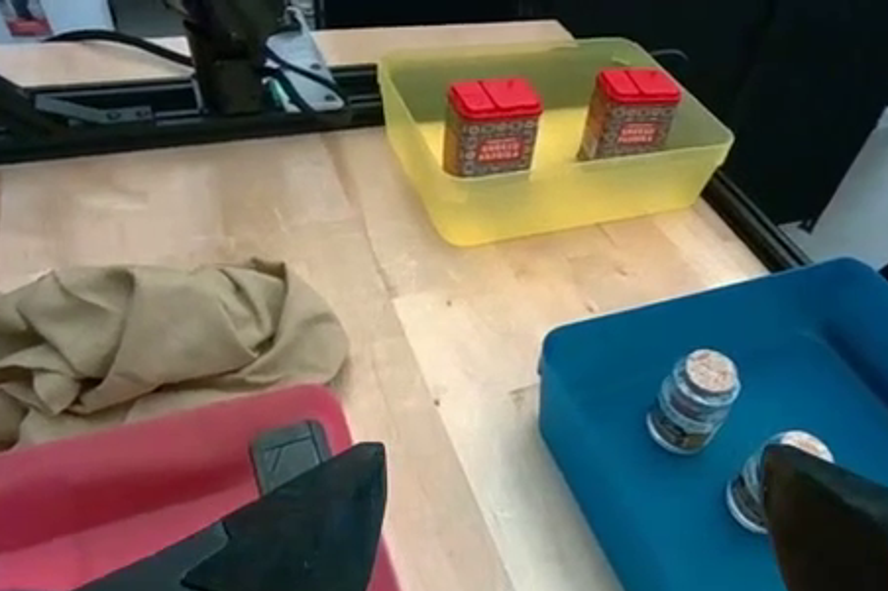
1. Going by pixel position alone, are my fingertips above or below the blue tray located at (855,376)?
Below.
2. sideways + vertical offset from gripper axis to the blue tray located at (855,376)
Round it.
Right by 24 cm, down by 12 cm.
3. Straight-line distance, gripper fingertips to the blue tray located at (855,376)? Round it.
Approx. 41 cm.
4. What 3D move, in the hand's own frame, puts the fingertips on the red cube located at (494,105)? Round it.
Left by 2 cm, up by 7 cm, forward by 40 cm.
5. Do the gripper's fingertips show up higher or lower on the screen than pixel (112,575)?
Higher.
